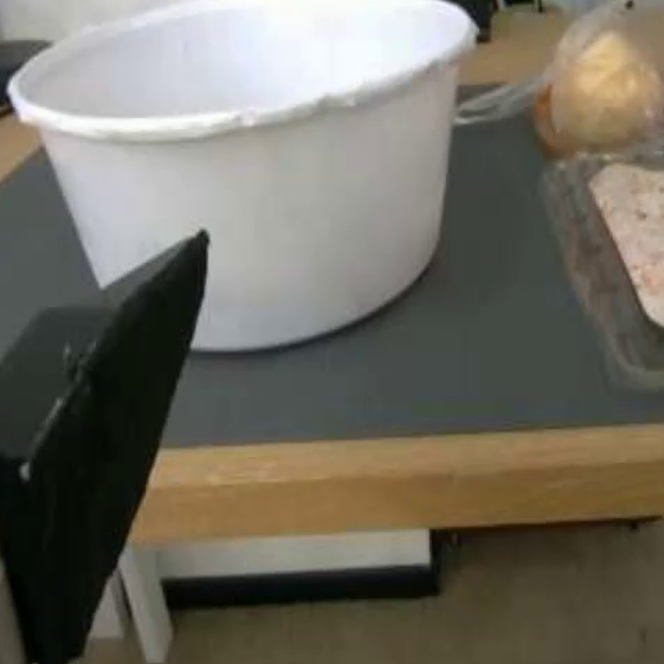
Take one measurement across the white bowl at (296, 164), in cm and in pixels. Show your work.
True size: about 17.6 cm
Edges: (64, 198), (449, 143)
Size in the image = sqrt((449 - 64)^2 + (198 - 143)^2) = 389 px
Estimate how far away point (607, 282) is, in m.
0.333
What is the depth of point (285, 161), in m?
0.265
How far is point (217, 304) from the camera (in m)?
0.292
